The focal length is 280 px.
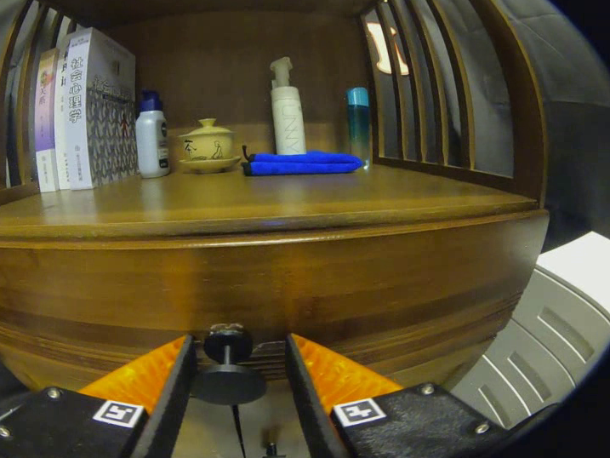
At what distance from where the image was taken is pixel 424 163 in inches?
14.05

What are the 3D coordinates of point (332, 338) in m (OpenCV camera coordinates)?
(0.019, 0.074, 0.154)

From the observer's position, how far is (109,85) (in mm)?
258

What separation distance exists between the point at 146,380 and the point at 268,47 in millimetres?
538

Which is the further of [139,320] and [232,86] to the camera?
[232,86]

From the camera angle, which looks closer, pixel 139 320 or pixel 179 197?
pixel 139 320

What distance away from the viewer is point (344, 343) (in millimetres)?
158

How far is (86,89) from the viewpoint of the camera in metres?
0.205

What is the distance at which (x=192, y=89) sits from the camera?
389 millimetres

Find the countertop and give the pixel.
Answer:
[230, 202]

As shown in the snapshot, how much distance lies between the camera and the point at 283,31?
385 millimetres

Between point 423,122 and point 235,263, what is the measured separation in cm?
34.8

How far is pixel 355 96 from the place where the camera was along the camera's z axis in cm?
36.6

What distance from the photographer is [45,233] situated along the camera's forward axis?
109mm

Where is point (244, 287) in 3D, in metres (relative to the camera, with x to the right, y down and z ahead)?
(-0.029, 0.033, 0.134)

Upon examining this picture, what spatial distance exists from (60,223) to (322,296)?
0.518 feet

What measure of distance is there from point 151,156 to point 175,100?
166mm

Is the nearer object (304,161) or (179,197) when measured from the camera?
(179,197)
